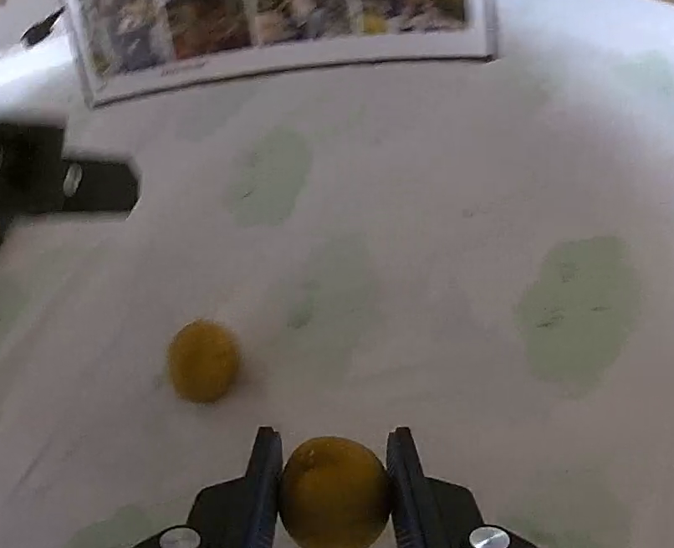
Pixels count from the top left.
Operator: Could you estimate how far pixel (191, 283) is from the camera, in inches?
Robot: 8.4 inches
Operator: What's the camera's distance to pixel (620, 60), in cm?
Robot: 26.9 centimeters
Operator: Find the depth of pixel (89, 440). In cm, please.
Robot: 17.2 centimeters
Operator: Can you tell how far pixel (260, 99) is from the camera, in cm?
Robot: 29.9 centimeters
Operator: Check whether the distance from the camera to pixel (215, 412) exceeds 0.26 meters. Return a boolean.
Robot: false
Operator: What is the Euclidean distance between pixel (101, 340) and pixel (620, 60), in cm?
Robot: 32.9 centimeters
